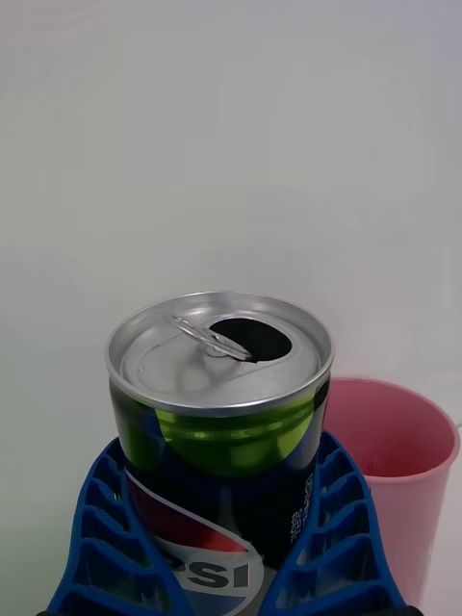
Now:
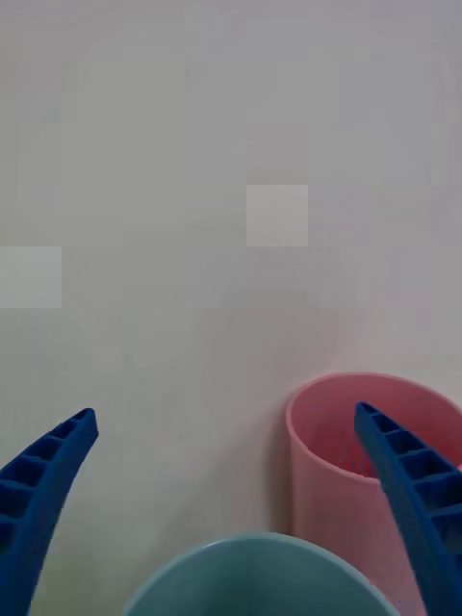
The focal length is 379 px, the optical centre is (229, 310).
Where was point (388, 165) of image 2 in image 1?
[379, 178]
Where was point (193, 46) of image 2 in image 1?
[200, 62]
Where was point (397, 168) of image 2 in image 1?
[388, 182]
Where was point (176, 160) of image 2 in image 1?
[180, 166]
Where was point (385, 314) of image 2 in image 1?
[374, 321]
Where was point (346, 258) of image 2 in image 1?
[338, 265]
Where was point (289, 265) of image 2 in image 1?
[284, 270]
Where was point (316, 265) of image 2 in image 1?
[309, 271]
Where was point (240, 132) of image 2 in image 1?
[241, 142]
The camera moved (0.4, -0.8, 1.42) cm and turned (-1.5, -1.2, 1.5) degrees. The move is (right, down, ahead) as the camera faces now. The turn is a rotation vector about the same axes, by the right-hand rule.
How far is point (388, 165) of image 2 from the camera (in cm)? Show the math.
Match in image 1: (379, 178)
Lens distortion: small
Without the rotation = (379, 178) rotated by (1.5, 1.2, -1.5) degrees = (386, 162)
Shift in y = 162 - 165 = -3 px, too small to triangulate
Estimated depth ≈ 39.2 cm
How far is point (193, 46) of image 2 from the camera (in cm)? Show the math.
Match in image 1: (200, 62)
Lens distortion: small
Without the rotation = (200, 62) rotated by (1.5, 1.2, -1.5) degrees = (201, 49)
Shift in x = 201 - 193 = 8 px, too small to triangulate
Estimated depth ≈ 26.5 cm
